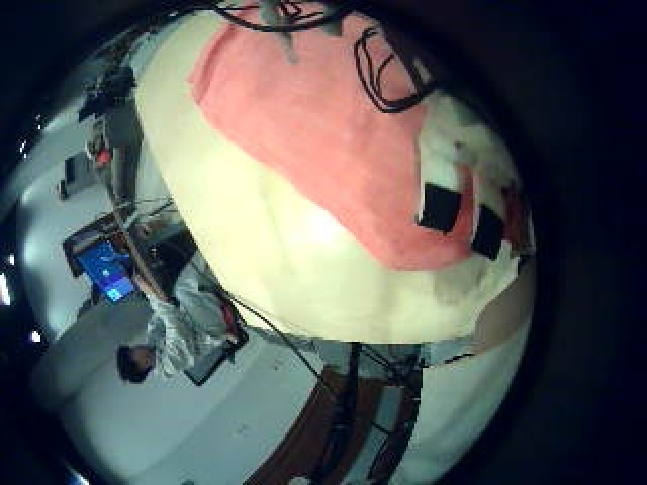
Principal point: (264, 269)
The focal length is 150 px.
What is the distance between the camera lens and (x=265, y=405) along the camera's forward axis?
3.770ft

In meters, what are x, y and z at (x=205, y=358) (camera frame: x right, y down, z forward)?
(-0.554, 0.842, 1.230)

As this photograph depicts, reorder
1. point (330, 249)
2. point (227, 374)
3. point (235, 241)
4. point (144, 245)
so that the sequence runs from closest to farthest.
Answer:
point (330, 249)
point (235, 241)
point (144, 245)
point (227, 374)

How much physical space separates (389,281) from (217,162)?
252mm

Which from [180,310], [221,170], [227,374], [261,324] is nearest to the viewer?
[221,170]

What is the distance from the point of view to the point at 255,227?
0.196 metres

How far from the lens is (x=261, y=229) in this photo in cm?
19.3

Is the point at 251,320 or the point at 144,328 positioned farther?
the point at 144,328

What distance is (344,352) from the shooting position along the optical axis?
1.544 feet

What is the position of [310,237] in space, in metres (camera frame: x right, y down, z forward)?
(0.050, -0.035, 0.160)

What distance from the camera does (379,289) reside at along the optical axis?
0.461 ft

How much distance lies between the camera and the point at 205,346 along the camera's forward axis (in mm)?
1016

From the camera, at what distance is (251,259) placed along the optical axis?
0.235 meters

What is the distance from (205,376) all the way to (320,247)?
1483mm

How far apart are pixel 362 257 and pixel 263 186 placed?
0.131 metres

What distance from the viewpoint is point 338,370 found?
1.220 m

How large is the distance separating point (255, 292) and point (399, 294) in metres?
0.221

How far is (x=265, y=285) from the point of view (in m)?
0.250

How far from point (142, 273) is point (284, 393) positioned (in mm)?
1624

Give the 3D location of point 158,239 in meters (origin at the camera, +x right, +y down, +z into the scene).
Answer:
(-0.703, -0.196, 0.871)

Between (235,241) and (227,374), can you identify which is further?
(227,374)

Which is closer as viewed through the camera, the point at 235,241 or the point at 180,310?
the point at 235,241

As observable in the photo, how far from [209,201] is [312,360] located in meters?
1.791
